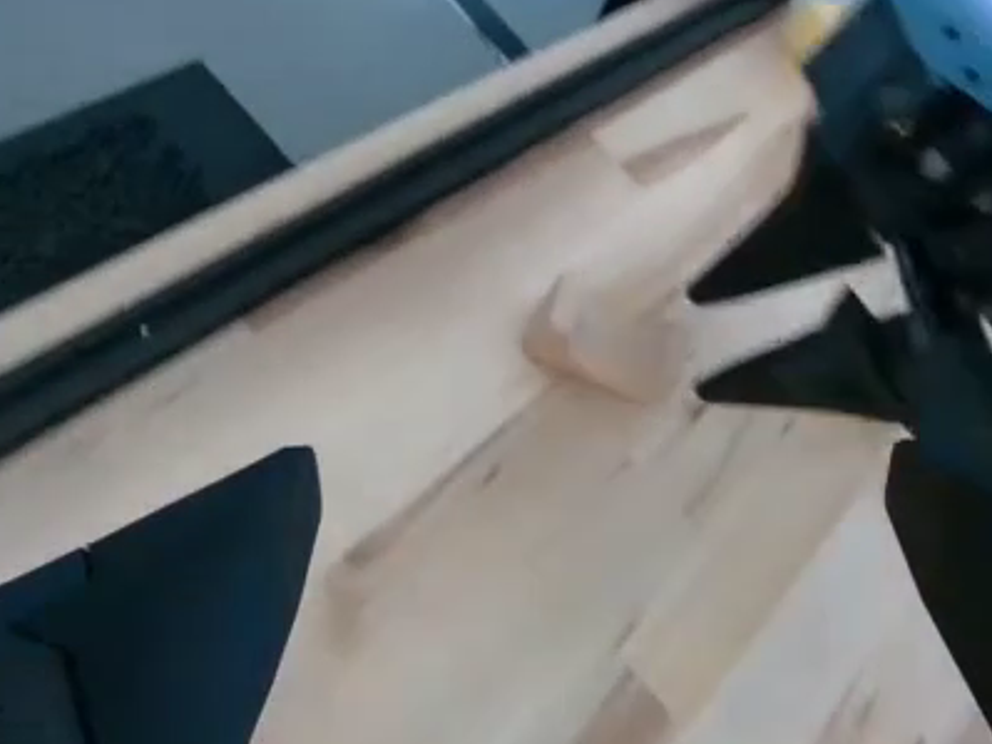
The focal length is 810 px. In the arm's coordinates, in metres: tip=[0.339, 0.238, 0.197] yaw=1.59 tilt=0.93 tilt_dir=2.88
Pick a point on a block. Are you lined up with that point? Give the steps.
Block: pixel (612, 339)
Going straight down, the gripper lands at: (359, 677)
Error right in the picture ≈ 0.098 m
Error up in the picture ≈ 0.147 m
Picture right, in the arm's axes = (cos(yaw), sin(yaw)) = (cos(1.59), sin(1.59)) = (-0.019, 1.000)
Picture up, in the arm's axes = (-sin(yaw), cos(yaw)) = (-1.000, -0.019)
Move = error right × picture right + error up × picture up = 0.098 × (-0.019, 1.000) + 0.147 × (-1.000, -0.019) = (-0.149, 0.095) m
Target = tip + move = (0.339, 0.238) + (-0.149, 0.095) = (0.190, 0.333) m
Length of the move = √((-0.149)² + 0.095²) = 0.177 m
Lined up (within 0.02 m)? 0.177 ≥ 0.02, so no
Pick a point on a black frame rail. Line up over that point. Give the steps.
Black frame rail: pixel (349, 210)
Going straight down, the gripper lands at: (359, 677)
Error right in the picture ≈ -0.028 m
Error up in the picture ≈ 0.176 m
Picture right, in the arm's axes = (cos(yaw), sin(yaw)) = (cos(1.59), sin(1.59)) = (-0.019, 1.000)
Picture up, in the arm's axes = (-sin(yaw), cos(yaw)) = (-1.000, -0.019)
Move = error right × picture right + error up × picture up = -0.028 × (-0.019, 1.000) + 0.176 × (-1.000, -0.019) = (-0.175, -0.031) m
Target = tip + move = (0.339, 0.238) + (-0.175, -0.031) = (0.164, 0.207) m
Length of the move = √((-0.175)² + (-0.031)²) = 0.178 m
Lined up already (within 0.02 m)? 0.178 ≥ 0.02, so no
